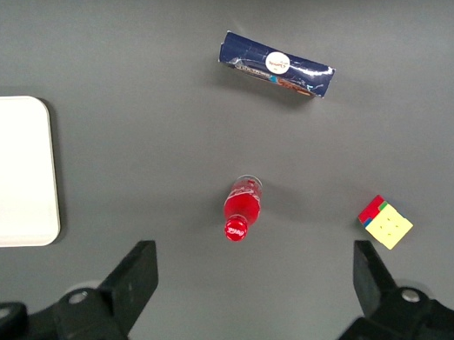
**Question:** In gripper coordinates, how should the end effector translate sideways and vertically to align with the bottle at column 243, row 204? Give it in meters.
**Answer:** left by 0.033 meters / down by 0.086 meters

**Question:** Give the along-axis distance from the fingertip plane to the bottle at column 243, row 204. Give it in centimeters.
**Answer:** about 29.8 centimeters

